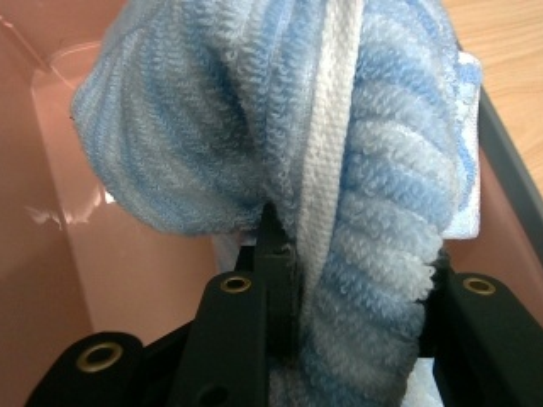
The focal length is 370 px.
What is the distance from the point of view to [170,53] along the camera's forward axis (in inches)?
3.40

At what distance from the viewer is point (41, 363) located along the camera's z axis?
5.76 inches

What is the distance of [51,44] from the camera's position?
0.702 feet

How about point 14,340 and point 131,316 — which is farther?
point 131,316

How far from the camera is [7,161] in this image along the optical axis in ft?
0.55

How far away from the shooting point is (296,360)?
3.16 inches

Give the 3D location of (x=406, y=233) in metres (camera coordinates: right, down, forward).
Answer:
(0.026, 0.006, 0.069)

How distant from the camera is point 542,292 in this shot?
8.44 inches

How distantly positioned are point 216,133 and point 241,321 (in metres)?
0.05

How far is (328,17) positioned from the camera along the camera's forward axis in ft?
0.24

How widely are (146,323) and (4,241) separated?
74 millimetres

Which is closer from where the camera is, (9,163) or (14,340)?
(14,340)

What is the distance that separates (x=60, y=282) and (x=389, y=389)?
160 mm

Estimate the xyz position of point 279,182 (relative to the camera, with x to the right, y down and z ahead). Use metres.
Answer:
(0.002, -0.005, 0.081)

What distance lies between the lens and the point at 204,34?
0.262 feet

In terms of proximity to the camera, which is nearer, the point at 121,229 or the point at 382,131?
the point at 382,131

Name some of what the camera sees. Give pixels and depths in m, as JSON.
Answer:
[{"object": "striped cloth", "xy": [324, 170], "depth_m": 0.075}, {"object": "glossy pink bin wall", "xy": [11, 238], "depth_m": 0.153}]

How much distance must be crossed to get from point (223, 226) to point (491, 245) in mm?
188
